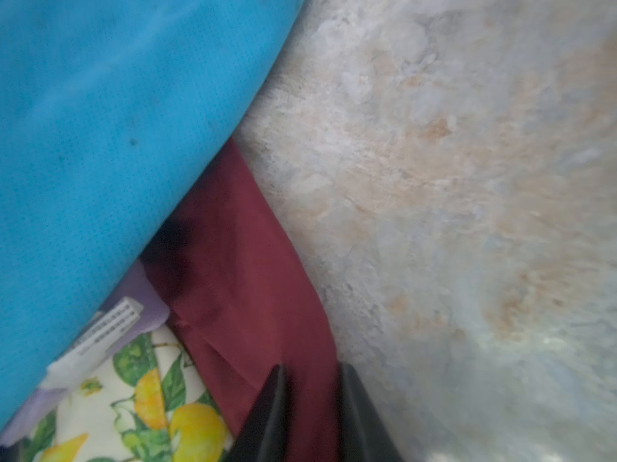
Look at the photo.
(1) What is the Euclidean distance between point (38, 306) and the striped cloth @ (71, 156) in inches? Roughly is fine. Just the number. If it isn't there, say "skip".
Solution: skip
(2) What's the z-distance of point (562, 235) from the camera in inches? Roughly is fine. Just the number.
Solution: 3
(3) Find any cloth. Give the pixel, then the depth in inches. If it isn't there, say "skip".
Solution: (243, 280), 4 in
